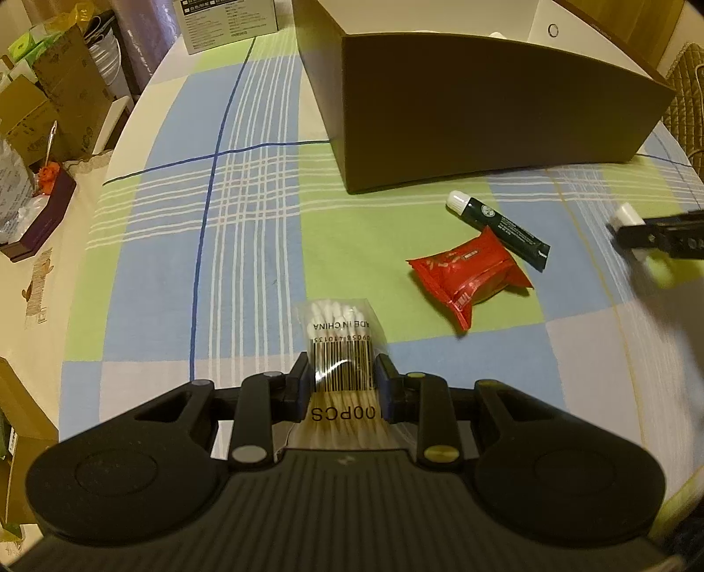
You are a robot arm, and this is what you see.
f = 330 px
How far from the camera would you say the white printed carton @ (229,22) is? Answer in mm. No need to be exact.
321mm
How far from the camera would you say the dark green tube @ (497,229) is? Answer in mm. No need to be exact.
203mm
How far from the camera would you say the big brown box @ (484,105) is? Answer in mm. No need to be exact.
170mm
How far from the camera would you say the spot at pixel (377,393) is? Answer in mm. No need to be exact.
130mm
